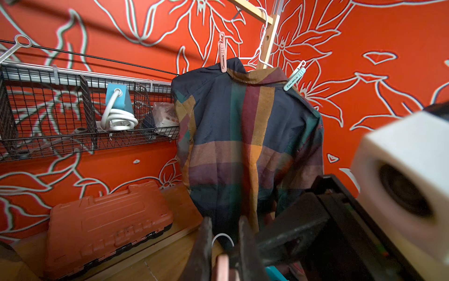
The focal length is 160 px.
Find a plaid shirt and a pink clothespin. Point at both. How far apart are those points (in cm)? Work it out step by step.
Plaid shirt: pixel (250, 155), depth: about 36.3 cm
Pink clothespin: pixel (222, 47), depth: about 32.7 cm
Offset in the image plane: about 22.4 cm
Depth offset = 36.3 - 32.7 = 3.6 cm
Straight-line distance = sqrt(offset in the image plane^2 + depth offset^2) = sqrt(22.4^2 + 3.6^2) = 22.7 cm
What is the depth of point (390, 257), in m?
0.089
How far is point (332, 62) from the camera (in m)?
0.631
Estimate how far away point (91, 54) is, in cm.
37.5
